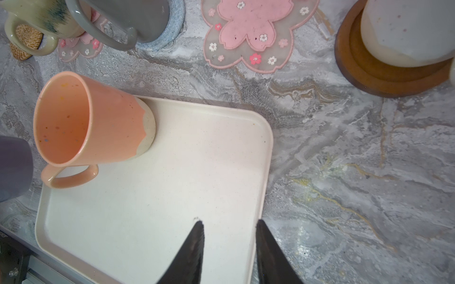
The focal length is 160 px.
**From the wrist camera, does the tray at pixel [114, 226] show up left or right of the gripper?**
Left!

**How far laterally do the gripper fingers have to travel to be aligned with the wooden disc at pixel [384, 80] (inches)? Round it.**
About 6 in right, I think.

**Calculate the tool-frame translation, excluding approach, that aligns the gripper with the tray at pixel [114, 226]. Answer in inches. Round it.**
Shift 7 in left and 6 in down.

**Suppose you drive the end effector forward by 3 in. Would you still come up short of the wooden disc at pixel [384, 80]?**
Yes.

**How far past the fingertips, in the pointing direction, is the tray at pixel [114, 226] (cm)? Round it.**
11 cm more.

